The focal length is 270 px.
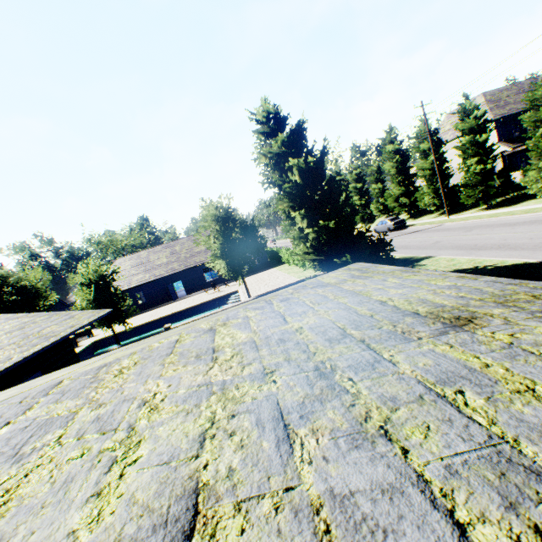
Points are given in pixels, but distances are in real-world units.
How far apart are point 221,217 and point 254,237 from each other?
2.59m

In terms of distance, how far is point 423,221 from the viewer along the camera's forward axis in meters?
32.1

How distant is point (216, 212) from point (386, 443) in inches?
672

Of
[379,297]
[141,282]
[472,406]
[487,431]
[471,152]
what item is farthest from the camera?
[141,282]

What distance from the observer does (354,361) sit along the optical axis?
1.74 metres

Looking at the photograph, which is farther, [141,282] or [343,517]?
[141,282]

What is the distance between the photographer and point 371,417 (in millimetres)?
1202

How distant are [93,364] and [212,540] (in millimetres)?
2547

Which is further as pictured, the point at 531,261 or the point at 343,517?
the point at 531,261

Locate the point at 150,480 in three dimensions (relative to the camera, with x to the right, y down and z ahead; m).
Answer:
(-0.45, 0.78, 1.01)

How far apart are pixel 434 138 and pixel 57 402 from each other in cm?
3672

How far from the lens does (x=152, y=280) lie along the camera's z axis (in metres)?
35.4

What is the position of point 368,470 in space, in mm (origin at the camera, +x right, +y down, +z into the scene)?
(338, 690, 937)

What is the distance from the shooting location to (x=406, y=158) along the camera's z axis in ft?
116

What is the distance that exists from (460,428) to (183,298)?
36.1 metres

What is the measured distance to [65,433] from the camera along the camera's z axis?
1.36m

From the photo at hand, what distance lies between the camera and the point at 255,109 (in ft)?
39.6

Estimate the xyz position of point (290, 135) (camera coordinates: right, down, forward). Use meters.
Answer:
(0.94, -6.44, 12.84)

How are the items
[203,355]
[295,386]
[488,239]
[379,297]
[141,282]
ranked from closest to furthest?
[295,386]
[203,355]
[379,297]
[488,239]
[141,282]

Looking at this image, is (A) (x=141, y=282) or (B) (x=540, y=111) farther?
(A) (x=141, y=282)

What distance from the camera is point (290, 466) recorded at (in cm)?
99

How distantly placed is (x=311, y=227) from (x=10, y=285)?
1901cm

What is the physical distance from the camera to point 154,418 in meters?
1.39
